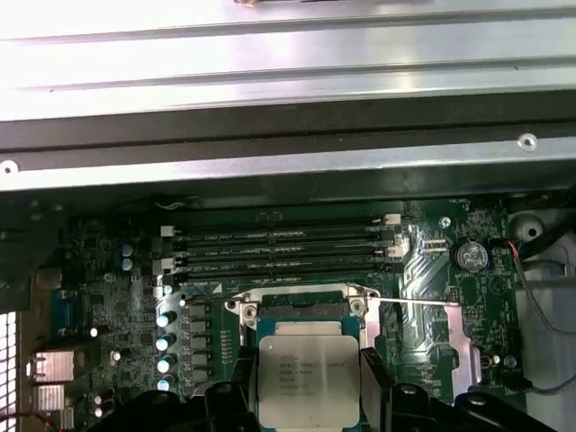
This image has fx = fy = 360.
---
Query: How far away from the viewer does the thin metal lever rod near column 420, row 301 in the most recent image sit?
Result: The camera is separated from the thin metal lever rod near column 420, row 301 in the most recent image by 23.6 centimetres.
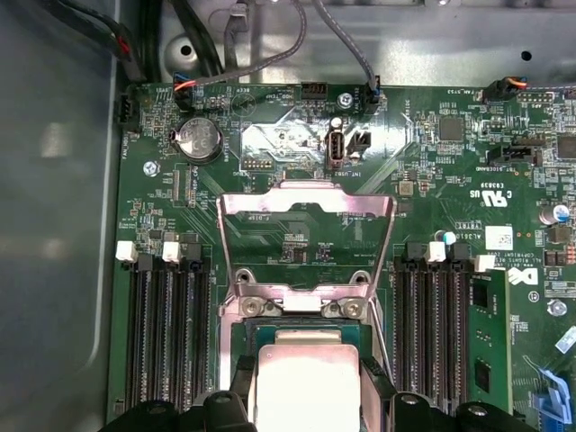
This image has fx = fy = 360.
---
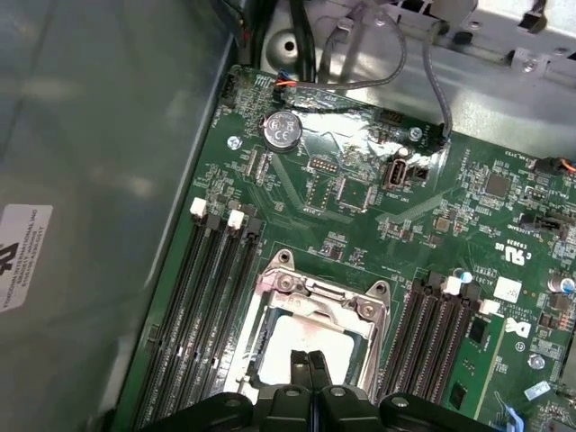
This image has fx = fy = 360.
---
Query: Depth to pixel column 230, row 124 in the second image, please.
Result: The distance between the lens and pixel column 230, row 124 in the second image is 17.6 centimetres.
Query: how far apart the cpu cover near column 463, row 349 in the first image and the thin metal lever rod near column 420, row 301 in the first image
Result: The segment joining the cpu cover near column 463, row 349 in the first image and the thin metal lever rod near column 420, row 301 in the first image has a length of 5.4 centimetres.
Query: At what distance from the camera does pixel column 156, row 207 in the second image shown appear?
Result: From the lens, pixel column 156, row 207 in the second image shown is about 17.3 centimetres away.
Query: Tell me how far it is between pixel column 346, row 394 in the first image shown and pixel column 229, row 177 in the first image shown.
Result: The actual distance between pixel column 346, row 394 in the first image shown and pixel column 229, row 177 in the first image shown is close to 10.4 centimetres.
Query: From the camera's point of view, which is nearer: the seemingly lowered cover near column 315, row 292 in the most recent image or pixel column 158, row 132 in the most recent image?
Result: Looking at the seemingly lowered cover near column 315, row 292 in the most recent image and pixel column 158, row 132 in the most recent image, the camera sits closer to pixel column 158, row 132 in the most recent image.
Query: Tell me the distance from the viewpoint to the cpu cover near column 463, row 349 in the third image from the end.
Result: Along the camera's viewing axis, the cpu cover near column 463, row 349 in the third image from the end is 18.4 centimetres out.
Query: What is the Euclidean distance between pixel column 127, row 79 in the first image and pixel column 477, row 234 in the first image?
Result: A string stretched from pixel column 127, row 79 in the first image to pixel column 477, row 234 in the first image would measure 28.0 centimetres.
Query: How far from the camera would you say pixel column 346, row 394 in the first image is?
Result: The depth of pixel column 346, row 394 in the first image is 14.4 centimetres.
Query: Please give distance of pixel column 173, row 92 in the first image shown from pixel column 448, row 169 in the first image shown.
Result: A string stretched from pixel column 173, row 92 in the first image shown to pixel column 448, row 169 in the first image shown would measure 23.1 centimetres.
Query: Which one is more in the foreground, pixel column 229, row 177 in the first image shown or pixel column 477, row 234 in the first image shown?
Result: Out of pixel column 229, row 177 in the first image shown and pixel column 477, row 234 in the first image shown, closest to the camera is pixel column 229, row 177 in the first image shown.
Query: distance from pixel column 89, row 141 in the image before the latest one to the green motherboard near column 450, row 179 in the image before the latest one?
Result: The distance from pixel column 89, row 141 in the image before the latest one to the green motherboard near column 450, row 179 in the image before the latest one is 16.7 centimetres.
